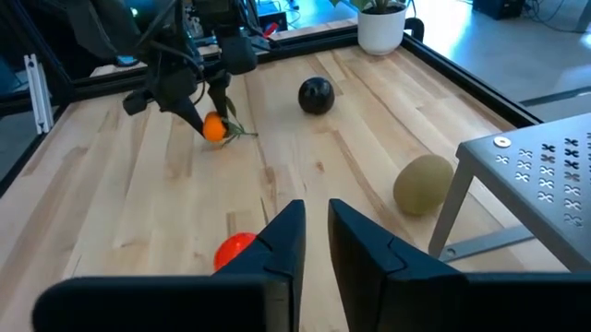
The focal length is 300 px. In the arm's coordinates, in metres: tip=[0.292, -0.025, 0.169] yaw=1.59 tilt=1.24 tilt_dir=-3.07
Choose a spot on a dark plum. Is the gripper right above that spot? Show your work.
Dark plum: at (315, 95)
Where the gripper would land: below the image
Error right in the image ≈ 0.000 m
Error up in the image ≈ 0.352 m
Image right, in the arm's axes = (cos(yaw), sin(yaw)) = (cos(1.59), sin(1.59)) = (-0.019, 1.000)
Image up, in the arm's axes = (-sin(yaw), cos(yaw)) = (-1.000, -0.019)
Move = error right × image right + error up × image up = 0.000 × (-0.019, 1.000) + 0.352 × (-1.000, -0.019) = (-0.352, -0.007) m
Target = tip + move = (0.292, -0.025) + (-0.352, -0.007) = (-0.060, -0.032) m
Distance to move = √((-0.352)² + (-0.007)²) = 0.352 m
Lined up (within 0.02 m)? 0.352 ≥ 0.02, so no
